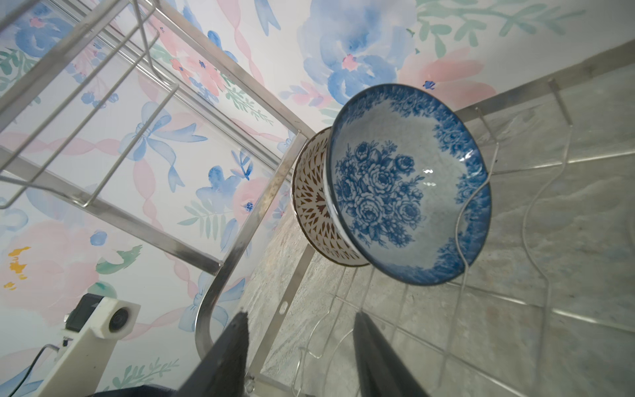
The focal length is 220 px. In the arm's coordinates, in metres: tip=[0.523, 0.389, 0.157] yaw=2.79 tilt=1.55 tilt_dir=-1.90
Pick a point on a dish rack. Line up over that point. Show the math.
Dish rack: pixel (93, 20)
Going straight down, the gripper lands: below the picture
Error right in the picture: about -0.019 m
Error up in the picture: about 0.168 m
Picture right, in the arm's axes = (cos(yaw), sin(yaw)) = (cos(2.79), sin(2.79)) = (-0.939, 0.344)
Picture up, in the arm's axes = (-sin(yaw), cos(yaw)) = (-0.344, -0.939)
Move = error right * picture right + error up * picture up = -0.019 * (-0.939, 0.344) + 0.168 * (-0.344, -0.939) = (-0.040, -0.164) m
Target = tip + move = (0.523, 0.389) + (-0.040, -0.164) = (0.483, 0.225) m
Distance to move = sqrt((-0.040)^2 + (-0.164)^2) = 0.169 m
Already lined up (within 0.02 m)? 0.169 >= 0.02, so no
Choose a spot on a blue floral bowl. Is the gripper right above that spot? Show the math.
Blue floral bowl: pixel (404, 170)
Going straight down, the gripper lands: below the picture
Error right in the picture: about 0.070 m
Error up in the picture: about 0.094 m
Picture right, in the arm's axes = (cos(yaw), sin(yaw)) = (cos(2.79), sin(2.79)) = (-0.939, 0.344)
Picture up, in the arm's axes = (-sin(yaw), cos(yaw)) = (-0.344, -0.939)
Move = error right * picture right + error up * picture up = 0.070 * (-0.939, 0.344) + 0.094 * (-0.344, -0.939) = (-0.098, -0.064) m
Target = tip + move = (0.523, 0.389) + (-0.098, -0.064) = (0.425, 0.325) m
Distance to move = sqrt((-0.098)^2 + (-0.064)^2) = 0.117 m
Lined up (within 0.02 m)? 0.117 >= 0.02, so no
